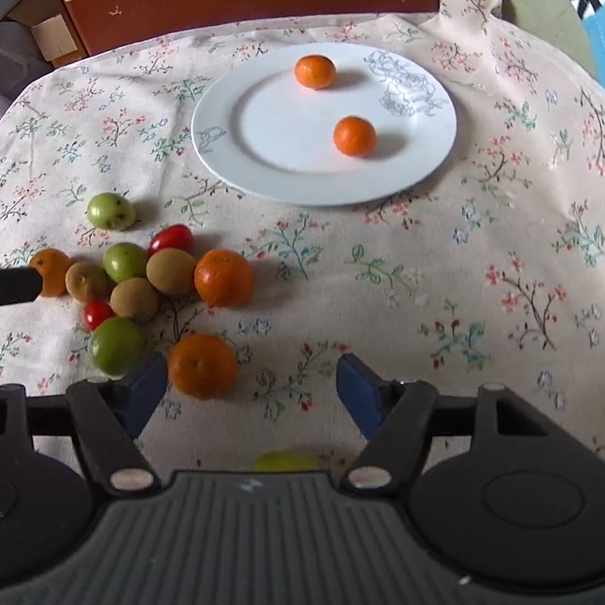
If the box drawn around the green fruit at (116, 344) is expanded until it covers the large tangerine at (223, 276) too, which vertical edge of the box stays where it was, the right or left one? Left
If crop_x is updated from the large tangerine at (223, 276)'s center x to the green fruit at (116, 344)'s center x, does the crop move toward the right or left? Left
